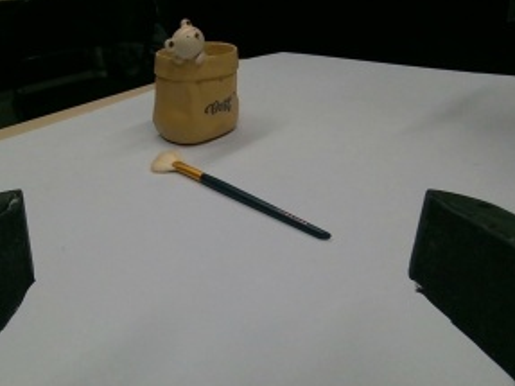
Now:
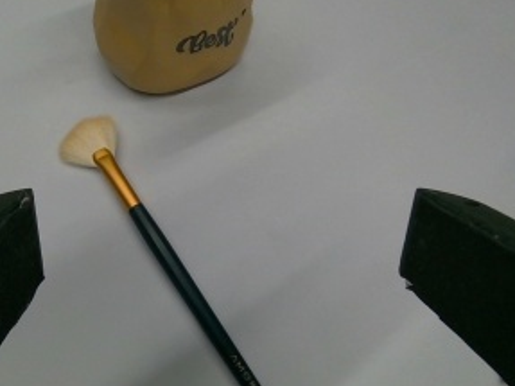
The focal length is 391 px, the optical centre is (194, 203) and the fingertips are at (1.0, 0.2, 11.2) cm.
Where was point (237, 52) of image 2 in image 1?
[234, 119]
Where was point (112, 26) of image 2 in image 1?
[168, 109]
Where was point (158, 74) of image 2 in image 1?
[196, 127]
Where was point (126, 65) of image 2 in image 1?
[176, 129]
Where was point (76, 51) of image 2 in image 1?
[144, 137]
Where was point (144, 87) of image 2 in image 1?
[188, 138]
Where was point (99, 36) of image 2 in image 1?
[157, 122]
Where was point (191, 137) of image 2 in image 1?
[220, 155]
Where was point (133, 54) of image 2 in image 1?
[181, 120]
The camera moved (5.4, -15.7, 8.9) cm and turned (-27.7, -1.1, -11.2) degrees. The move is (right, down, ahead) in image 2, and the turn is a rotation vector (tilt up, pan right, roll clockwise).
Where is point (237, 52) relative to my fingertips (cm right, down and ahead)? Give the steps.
Same point in image 1: (234, 119)
Lens distortion: small
Without the rotation = (234, 119) rotated by (27.7, 1.1, 11.2) degrees = (295, -108)
Parallax in y = -108 − 52 = -160 px
Pixels from centre = -108 − 203 = -311 px
Depth = (focal length × move down − pixels from centre × move ahead) ÷ parallax = (391 × (-15.7) − (-311) × 8.9) ÷ (-160) = (-6138.7 − (-2767.9)) ÷ (-160) = -3370.8 ÷ (-160) = 21.1 cm
Right of the camera = (x − centre x) × depth ÷ focal length = (237 − 194) × 21.1 ÷ 391 = 2.3 cm
Down from the camera = (y − centre y) × depth ÷ focal length = (52 − 203) × 21.1 ÷ 391 = -8.1 cm
From the fingertips = (right, down, depth) − fingertips = (2.3, -8.1, 21.1) − (1.0, 0.2, 11.2) = (1.3, -8.3, 9.9) cm
Between the fingers? no
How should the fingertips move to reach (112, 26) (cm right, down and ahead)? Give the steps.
Same point in image 1: (168, 109)
Lens distortion: small
Without the rotation = (168, 109) rotated by (27.7, 1.1, 11.2) degrees = (216, -142)
Parallax in y = -142 − 26 = -168 px
Pixels from centre = -142 − 203 = -345 px
Depth = (focal length × move down − pixels from centre × move ahead) ÷ parallax = (391 × (-15.7) − (-345) × 8.9) ÷ (-168) = (-6138.7 − (-3070.5)) ÷ (-168) = -3068.2 ÷ (-168) = 18.3 cm
Right of the camera = (x − centre x) × depth ÷ focal length = (112 − 194) × 18.3 ÷ 391 = -3.8 cm
Down from the camera = (y − centre y) × depth ÷ focal length = (26 − 203) × 18.3 ÷ 391 = -8.3 cm
From the fingertips = (right, down, depth) − fingertips = (-3.8, -8.3, 18.3) − (1.0, 0.2, 11.2) = (-4.8, -8.5, 7.1) cm
Between the fingers? no
